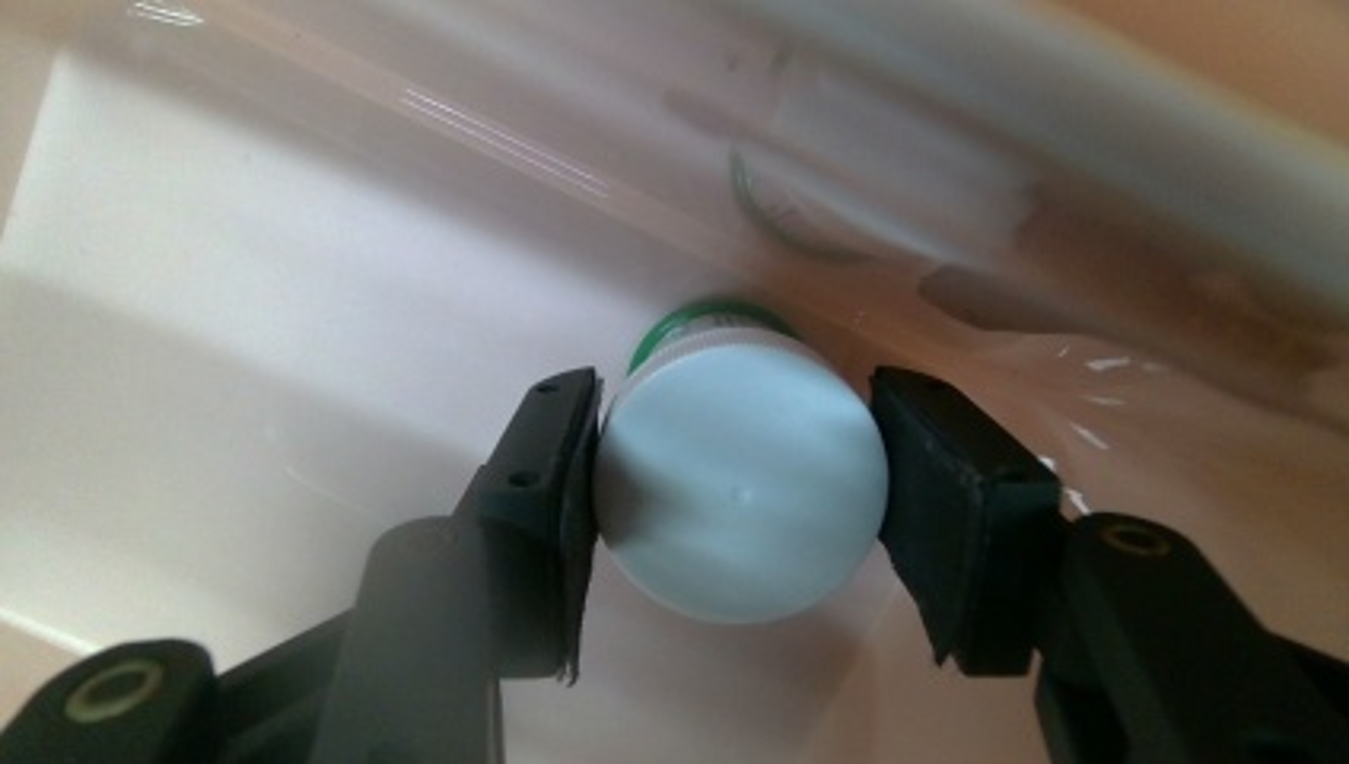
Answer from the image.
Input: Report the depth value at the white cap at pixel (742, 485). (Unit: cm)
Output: Roughly 8.7 cm from the viewpoint.
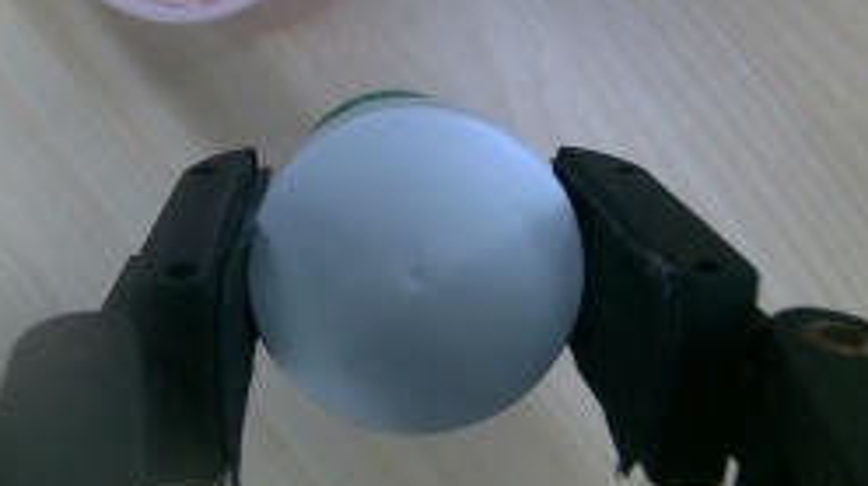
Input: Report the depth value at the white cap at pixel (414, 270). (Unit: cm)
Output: Roughly 8.7 cm from the viewpoint.
